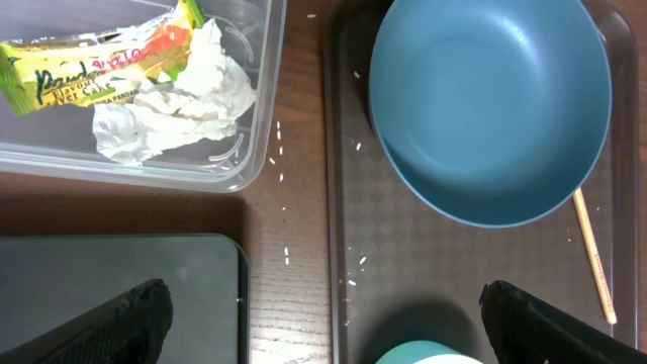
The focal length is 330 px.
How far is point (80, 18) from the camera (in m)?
0.231
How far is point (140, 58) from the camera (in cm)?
21.6
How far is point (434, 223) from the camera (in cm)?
28.5
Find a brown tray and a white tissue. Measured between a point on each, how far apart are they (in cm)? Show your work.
Brown tray: pixel (405, 294), depth ≈ 28.1 cm
White tissue: pixel (185, 111), depth ≈ 21.0 cm
Difference across the image ≈ 21.3 cm
Depth difference = 28.1 - 21.0 = 7.1 cm
Straight-line distance = √(difference across the image² + depth difference²) = √(21.3² + 7.1²) = 22.5 cm
